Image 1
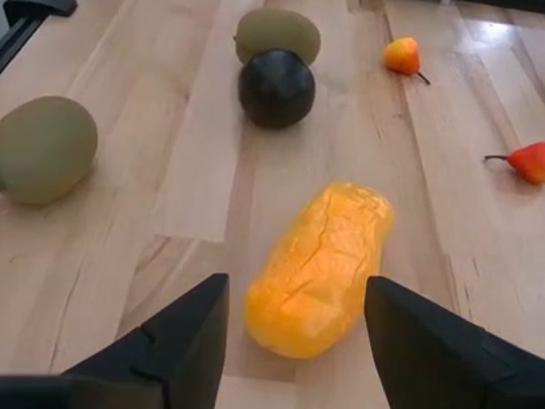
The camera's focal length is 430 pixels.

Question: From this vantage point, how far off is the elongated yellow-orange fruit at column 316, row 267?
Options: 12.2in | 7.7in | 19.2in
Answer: 7.7in

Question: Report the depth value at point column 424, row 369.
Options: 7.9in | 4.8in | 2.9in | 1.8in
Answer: 2.9in

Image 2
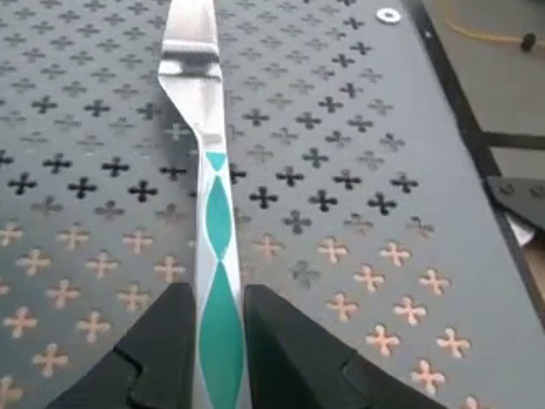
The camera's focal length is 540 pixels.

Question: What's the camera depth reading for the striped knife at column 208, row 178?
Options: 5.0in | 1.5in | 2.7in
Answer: 5.0in

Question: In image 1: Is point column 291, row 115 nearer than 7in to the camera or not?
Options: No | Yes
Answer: No

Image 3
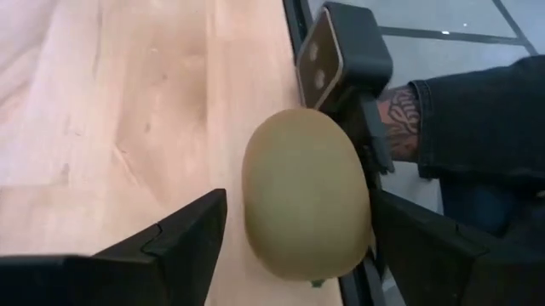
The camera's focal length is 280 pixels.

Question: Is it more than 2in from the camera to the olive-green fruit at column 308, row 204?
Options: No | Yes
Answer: Yes

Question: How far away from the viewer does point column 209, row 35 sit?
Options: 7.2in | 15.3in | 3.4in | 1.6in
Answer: 7.2in

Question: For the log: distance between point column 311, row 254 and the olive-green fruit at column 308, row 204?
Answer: 0.7in

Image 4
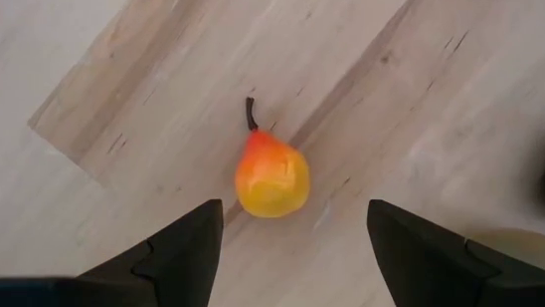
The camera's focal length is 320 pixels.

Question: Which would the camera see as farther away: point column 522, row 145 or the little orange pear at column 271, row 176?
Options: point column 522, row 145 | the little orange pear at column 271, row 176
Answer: point column 522, row 145

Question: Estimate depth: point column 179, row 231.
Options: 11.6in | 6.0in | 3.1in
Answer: 3.1in

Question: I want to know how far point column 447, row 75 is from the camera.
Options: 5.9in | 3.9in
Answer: 5.9in

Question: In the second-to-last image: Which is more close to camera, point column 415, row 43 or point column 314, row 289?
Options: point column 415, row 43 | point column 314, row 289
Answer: point column 314, row 289

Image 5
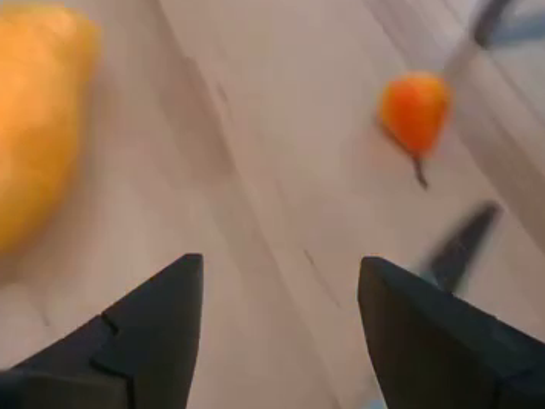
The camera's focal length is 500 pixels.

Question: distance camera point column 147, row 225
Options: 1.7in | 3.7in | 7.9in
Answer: 7.9in

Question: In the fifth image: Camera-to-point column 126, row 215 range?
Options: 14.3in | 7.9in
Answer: 7.9in

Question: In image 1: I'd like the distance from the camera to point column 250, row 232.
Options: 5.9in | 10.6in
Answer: 10.6in

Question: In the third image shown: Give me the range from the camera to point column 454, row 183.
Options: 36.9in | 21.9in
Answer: 21.9in

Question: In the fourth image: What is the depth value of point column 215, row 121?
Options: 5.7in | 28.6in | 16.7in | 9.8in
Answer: 5.7in

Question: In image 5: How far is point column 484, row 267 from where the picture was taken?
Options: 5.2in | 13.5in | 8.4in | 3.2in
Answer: 8.4in

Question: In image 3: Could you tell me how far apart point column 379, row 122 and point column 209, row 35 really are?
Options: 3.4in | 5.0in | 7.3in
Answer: 5.0in

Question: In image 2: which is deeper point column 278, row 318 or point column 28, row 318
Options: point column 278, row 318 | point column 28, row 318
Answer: point column 28, row 318

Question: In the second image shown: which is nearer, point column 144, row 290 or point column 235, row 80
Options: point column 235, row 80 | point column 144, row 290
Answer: point column 144, row 290

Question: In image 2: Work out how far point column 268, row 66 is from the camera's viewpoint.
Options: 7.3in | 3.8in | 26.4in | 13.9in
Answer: 7.3in

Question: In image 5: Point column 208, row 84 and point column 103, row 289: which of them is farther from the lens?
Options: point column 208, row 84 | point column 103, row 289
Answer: point column 208, row 84

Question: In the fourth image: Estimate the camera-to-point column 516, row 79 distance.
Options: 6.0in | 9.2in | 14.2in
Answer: 6.0in

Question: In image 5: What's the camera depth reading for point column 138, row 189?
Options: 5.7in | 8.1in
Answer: 8.1in

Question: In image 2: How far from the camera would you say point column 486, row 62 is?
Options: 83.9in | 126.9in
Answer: 83.9in

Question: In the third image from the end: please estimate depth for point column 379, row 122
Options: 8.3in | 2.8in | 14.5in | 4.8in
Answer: 4.8in

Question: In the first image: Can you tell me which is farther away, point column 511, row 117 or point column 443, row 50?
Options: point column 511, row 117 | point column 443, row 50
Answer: point column 443, row 50

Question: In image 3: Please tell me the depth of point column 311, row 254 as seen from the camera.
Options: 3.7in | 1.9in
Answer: 3.7in

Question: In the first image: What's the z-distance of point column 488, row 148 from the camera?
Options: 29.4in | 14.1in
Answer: 14.1in

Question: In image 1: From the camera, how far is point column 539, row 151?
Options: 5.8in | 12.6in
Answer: 12.6in

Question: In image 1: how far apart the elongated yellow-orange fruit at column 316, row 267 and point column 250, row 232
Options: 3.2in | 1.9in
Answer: 3.2in

